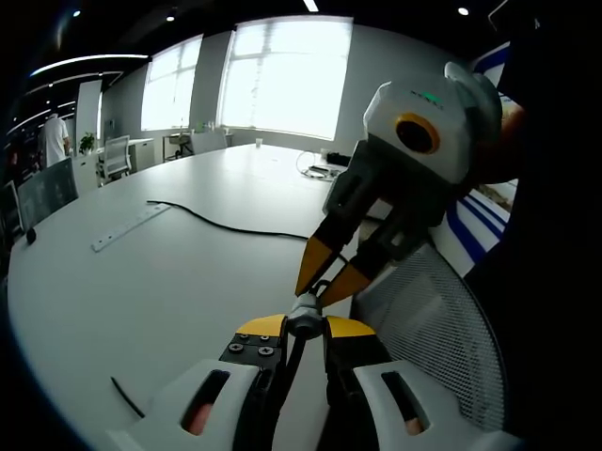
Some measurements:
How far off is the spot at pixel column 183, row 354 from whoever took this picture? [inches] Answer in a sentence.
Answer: Along the camera's viewing axis, the spot at pixel column 183, row 354 is 7.6 in out.
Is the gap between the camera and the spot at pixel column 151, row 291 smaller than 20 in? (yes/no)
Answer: Yes
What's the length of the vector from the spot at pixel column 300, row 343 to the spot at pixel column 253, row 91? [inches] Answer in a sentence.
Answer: The spot at pixel column 300, row 343 and the spot at pixel column 253, row 91 sit about 118.1 in from each other.
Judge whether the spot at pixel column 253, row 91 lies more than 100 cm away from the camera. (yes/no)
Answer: Yes
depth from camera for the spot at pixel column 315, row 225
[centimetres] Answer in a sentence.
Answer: Relative to the camera, the spot at pixel column 315, row 225 sits at a depth of 56.9 cm.
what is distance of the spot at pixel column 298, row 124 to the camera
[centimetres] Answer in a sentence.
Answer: Measured from the camera, the spot at pixel column 298, row 124 is 232.9 cm away.
